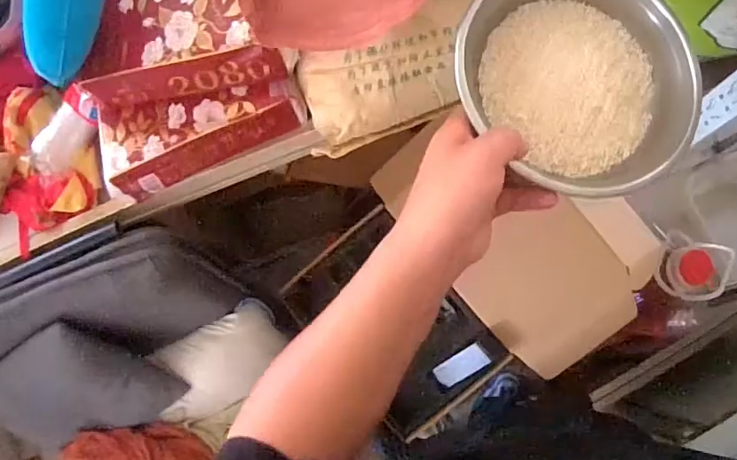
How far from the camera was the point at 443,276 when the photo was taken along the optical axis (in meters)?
0.365

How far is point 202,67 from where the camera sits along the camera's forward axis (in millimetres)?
574

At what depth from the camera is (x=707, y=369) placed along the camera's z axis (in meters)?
0.780

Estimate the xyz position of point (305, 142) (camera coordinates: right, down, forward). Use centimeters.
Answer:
(-8.0, -10.6, 67.9)

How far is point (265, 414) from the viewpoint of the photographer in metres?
0.352

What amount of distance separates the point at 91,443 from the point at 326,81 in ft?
2.615

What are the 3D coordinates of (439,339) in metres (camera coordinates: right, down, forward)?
(0.123, 0.198, 0.970)

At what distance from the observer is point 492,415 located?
90.0cm

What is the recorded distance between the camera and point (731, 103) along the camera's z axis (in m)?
0.567

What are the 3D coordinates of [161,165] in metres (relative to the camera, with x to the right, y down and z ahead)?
(-0.251, -0.069, 0.625)

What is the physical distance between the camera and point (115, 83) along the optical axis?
61.6 centimetres

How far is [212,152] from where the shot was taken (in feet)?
2.138

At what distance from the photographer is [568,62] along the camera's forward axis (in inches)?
16.55
